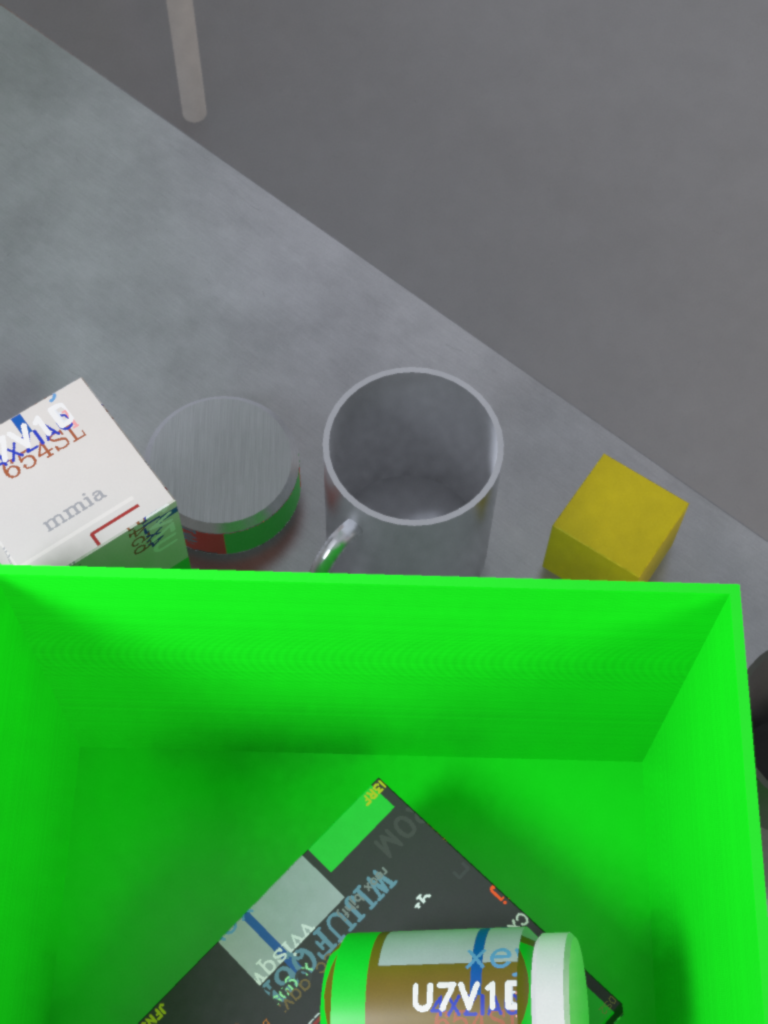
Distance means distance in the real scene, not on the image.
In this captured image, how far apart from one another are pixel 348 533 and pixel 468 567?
0.087m

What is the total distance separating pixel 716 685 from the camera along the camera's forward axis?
654mm

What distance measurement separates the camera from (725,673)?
0.638m

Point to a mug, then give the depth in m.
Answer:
(409, 473), 0.897 m

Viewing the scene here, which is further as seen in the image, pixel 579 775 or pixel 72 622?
pixel 579 775

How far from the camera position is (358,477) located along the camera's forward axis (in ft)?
2.888

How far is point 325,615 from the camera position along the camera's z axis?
0.663 m

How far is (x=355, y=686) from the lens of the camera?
0.738 m

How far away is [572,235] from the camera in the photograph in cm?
180.0

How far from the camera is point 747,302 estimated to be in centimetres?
176.3

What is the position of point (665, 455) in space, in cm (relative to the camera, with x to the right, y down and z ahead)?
(29.5, -5.9, 167.5)

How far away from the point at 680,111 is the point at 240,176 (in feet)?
3.354

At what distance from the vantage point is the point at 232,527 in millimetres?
852

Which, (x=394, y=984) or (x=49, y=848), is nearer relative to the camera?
(x=394, y=984)

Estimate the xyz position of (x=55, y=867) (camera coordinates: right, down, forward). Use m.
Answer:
(-0.159, 0.172, 0.771)

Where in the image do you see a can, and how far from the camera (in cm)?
(227, 472), 86.4 cm

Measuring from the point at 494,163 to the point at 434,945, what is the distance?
4.354 feet

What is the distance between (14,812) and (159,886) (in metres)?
0.138

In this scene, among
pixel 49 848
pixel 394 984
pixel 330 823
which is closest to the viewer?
pixel 394 984
